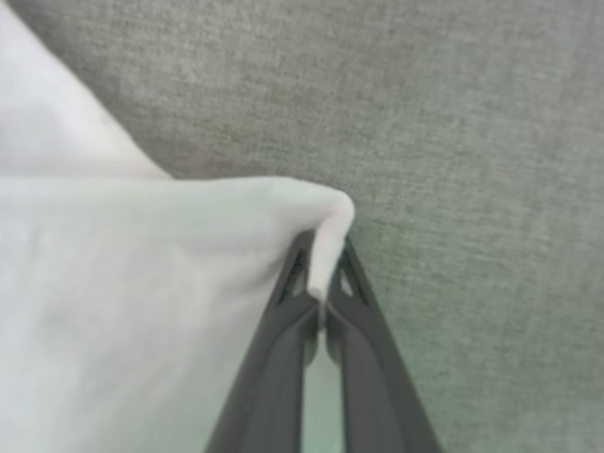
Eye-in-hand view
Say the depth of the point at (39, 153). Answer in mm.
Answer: Around 74 mm.
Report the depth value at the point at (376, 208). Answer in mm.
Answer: Approximately 91 mm.
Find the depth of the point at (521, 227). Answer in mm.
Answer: Close to 96 mm.
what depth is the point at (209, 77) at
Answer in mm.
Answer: I'd estimate 81 mm.
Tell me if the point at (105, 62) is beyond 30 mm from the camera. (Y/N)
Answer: Y
